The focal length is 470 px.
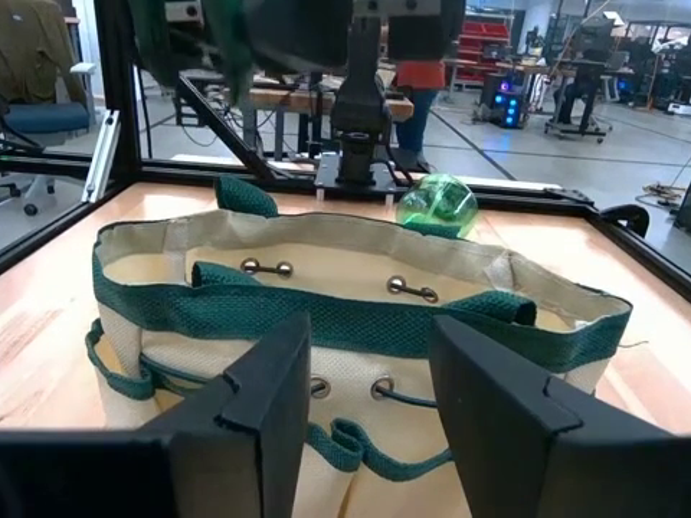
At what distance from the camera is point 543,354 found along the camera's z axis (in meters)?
0.172

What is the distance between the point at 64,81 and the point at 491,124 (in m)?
4.180

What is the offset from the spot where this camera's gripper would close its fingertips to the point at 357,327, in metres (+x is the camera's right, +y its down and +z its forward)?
(-0.003, 0.007, 0.064)

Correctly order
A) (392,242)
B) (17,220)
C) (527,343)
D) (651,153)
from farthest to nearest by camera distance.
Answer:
(651,153)
(17,220)
(392,242)
(527,343)

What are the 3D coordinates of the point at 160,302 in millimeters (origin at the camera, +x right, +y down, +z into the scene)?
(-67, 16, 167)

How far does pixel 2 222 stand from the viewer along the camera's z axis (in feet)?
8.053

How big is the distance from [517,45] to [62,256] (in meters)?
5.119

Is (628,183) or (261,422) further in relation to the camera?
(628,183)

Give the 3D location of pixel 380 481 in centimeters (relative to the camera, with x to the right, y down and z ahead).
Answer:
(1.4, 8.7, 18.4)

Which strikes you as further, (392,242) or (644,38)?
(644,38)

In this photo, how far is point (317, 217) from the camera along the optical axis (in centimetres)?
24.8

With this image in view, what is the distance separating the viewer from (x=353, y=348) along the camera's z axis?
6.85 inches

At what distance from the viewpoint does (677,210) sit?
330.0 cm

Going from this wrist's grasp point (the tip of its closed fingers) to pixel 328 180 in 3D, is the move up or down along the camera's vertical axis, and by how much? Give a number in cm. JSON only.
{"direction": "up", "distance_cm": 14.0}

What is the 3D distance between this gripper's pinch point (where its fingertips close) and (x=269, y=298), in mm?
69

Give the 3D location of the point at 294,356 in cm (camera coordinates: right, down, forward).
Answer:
(-0.9, 1.7, 8.2)

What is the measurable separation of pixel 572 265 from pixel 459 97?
16.158 feet

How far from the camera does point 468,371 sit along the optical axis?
8.3cm

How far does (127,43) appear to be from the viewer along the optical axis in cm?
64.8

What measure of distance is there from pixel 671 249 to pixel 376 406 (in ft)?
10.862

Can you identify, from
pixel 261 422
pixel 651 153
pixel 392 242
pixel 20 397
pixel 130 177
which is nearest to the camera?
pixel 261 422

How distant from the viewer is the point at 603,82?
4.736 metres

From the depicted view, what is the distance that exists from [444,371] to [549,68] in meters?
5.418

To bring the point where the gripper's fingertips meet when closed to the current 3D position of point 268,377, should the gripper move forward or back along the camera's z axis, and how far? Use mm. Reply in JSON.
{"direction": "back", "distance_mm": 37}

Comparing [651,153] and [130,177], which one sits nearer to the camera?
[130,177]

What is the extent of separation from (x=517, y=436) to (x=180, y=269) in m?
0.178

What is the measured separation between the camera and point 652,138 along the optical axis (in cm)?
511.4
